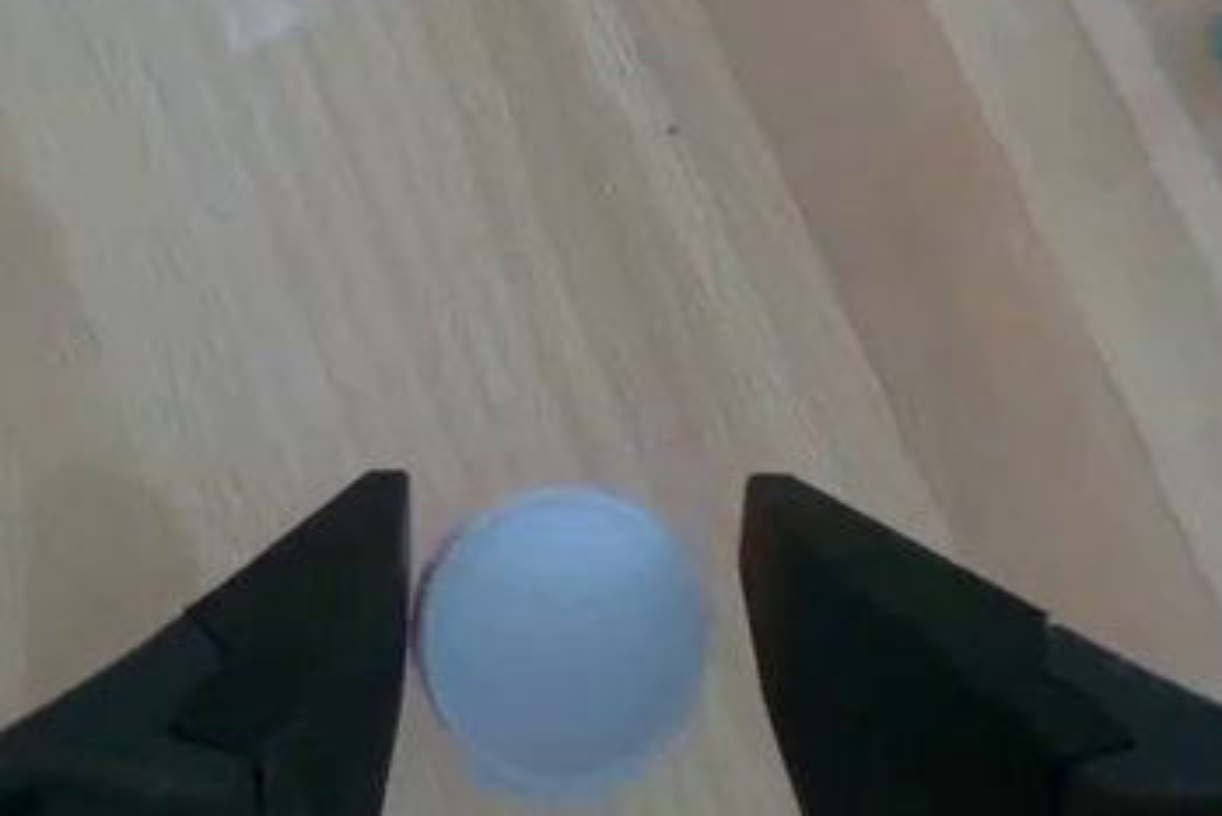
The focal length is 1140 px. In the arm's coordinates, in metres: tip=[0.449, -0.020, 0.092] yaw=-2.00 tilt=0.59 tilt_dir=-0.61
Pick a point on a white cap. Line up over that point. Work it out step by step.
White cap: pixel (558, 621)
Where the gripper would land: (583, 541)
Gap right in the picture: about -0.004 m
Gap up in the picture: about -0.007 m
Picture right, in the arm's axes = (cos(yaw), sin(yaw)) = (cos(-2.00), sin(-2.00)) = (-0.416, -0.909)
Picture up, in the arm's axes = (-sin(yaw), cos(yaw)) = (0.909, -0.416)
Move = gap right * picture right + gap up * picture up = -0.004 * (-0.416, -0.909) + (-0.007) * (0.909, -0.416) = (-0.005, 0.007) m
Target = tip + move = (0.449, -0.020) + (-0.005, 0.007) = (0.444, -0.013) m
Length of the move = sqrt((-0.005)^2 + 0.007^2) = 0.009 m
Lined up to begin with (within 0.02 m)? 0.009 < 0.02, so yes
